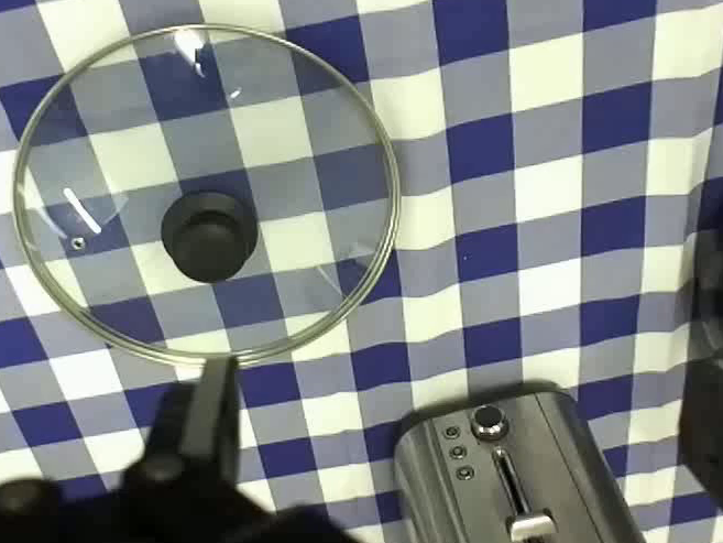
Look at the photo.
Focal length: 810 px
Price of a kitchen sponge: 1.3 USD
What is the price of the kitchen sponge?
1.3 USD
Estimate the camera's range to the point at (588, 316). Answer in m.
Roughly 0.619 m from the viewpoint.
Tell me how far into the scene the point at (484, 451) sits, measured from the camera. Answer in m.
Around 0.596 m.
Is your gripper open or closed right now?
It looks open, with the dark parts at the lower left and right edges well apart.
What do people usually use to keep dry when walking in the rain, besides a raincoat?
An umbrella
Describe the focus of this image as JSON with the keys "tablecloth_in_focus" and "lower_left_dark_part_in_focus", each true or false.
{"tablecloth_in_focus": true, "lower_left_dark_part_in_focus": false}
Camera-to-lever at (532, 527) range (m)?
Roughly 0.521 m from the viewpoint.
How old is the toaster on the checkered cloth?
I can't tell the toaster's age from a photo.
